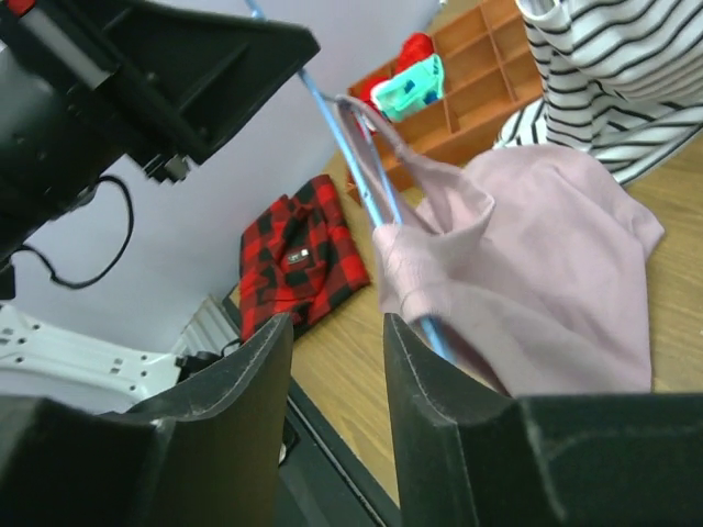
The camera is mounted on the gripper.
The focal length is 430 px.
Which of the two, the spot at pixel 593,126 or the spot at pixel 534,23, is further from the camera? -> The spot at pixel 593,126.
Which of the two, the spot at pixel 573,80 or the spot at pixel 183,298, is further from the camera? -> The spot at pixel 183,298.
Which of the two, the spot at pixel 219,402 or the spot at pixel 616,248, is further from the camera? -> The spot at pixel 616,248.
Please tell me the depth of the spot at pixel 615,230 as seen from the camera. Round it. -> 39 cm.
